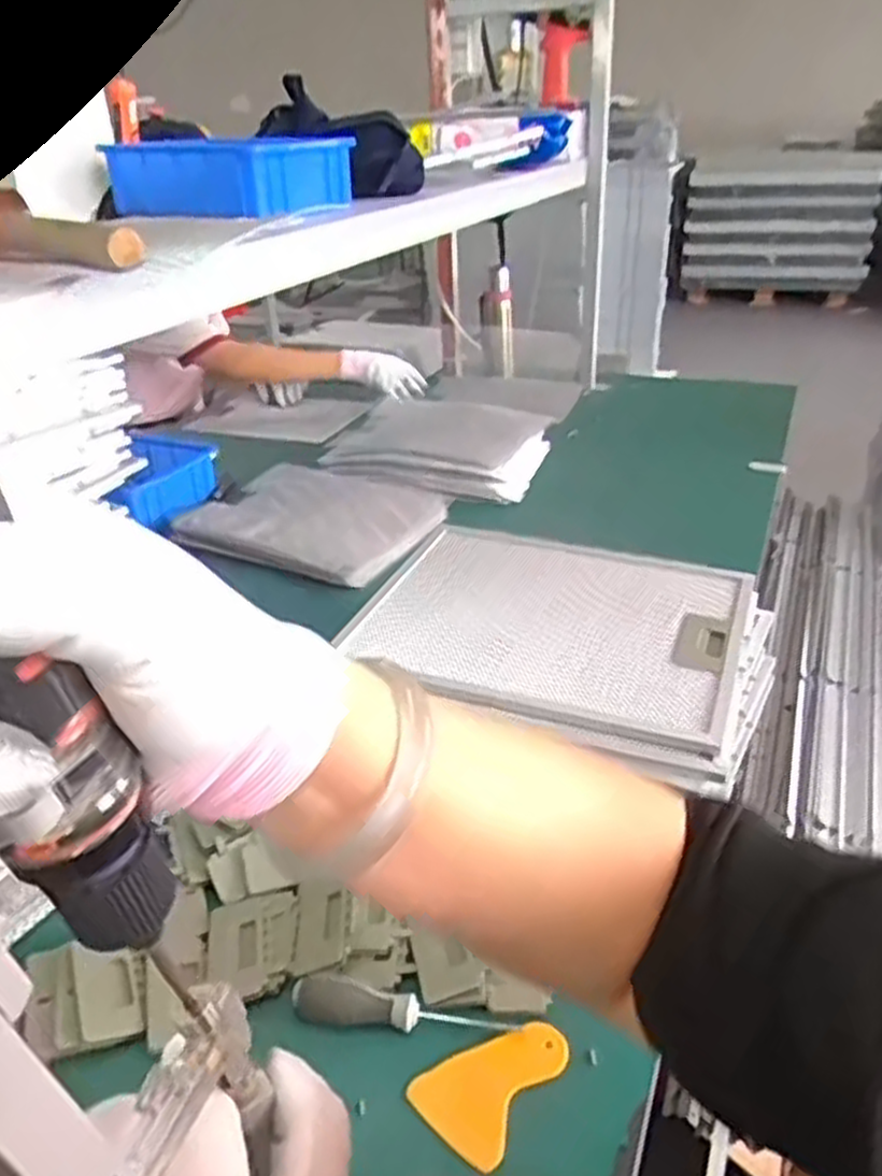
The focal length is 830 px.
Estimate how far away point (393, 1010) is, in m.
0.57
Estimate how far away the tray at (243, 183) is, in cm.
93.8
